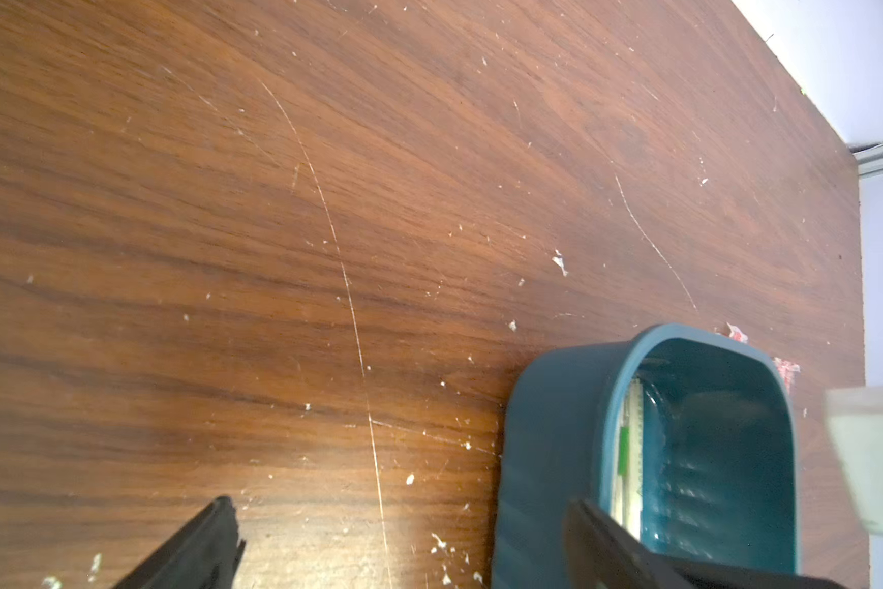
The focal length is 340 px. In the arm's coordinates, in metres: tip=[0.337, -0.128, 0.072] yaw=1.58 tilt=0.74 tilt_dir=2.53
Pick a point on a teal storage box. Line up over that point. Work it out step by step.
Teal storage box: pixel (718, 441)
Going straight down, the gripper lands at: (336, 449)
Gap right in the image ≈ 0.218 m
Gap up in the image ≈ -0.012 m, ignoring height (the point only appears above the landing spot because of the viewpoint)
Image right, in the arm's axes = (cos(yaw), sin(yaw)) = (cos(1.58), sin(1.58)) = (-0.009, 1.000)
Image up, in the arm's axes = (-sin(yaw), cos(yaw)) = (-1.000, -0.009)
Move = gap right · image right + gap up · image up = 0.218 · (-0.009, 1.000) + (-0.012) · (-1.000, -0.009) = (0.010, 0.218) m
Goal = tip + move = (0.337, -0.128) + (0.010, 0.218) = (0.347, 0.090) m
Length of the move = √(0.010² + 0.218²) = 0.218 m
Lined up before the move (within 0.02 m)? 0.218 ≥ 0.02, so no
